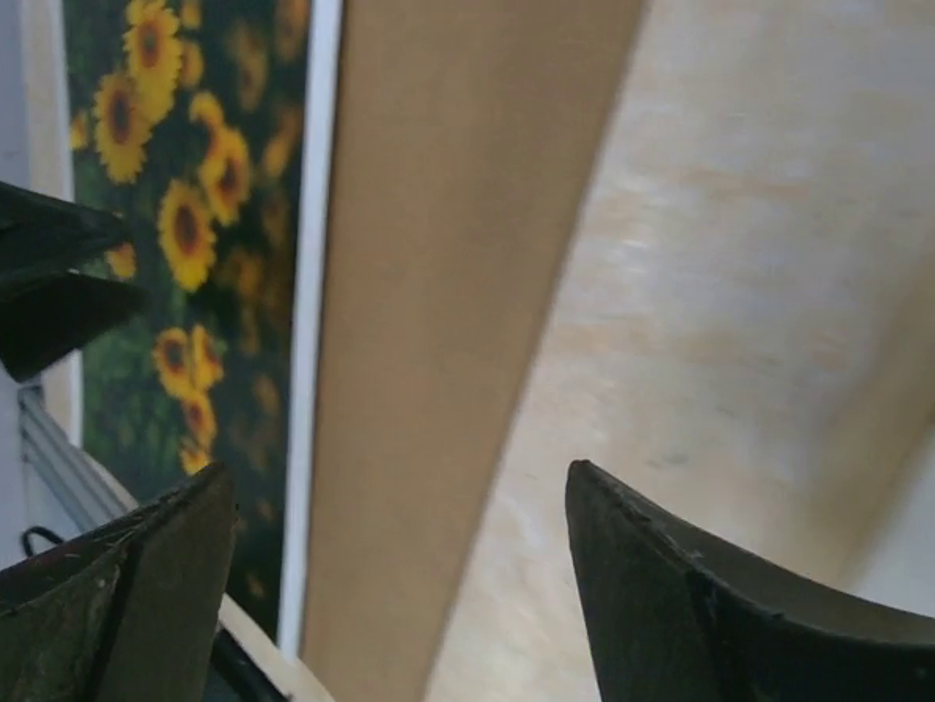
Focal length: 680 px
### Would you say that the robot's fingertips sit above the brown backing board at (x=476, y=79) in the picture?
no

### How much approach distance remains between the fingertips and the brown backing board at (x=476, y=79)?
approximately 4.6in

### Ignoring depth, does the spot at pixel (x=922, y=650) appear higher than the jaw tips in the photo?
no

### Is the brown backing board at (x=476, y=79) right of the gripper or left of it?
right

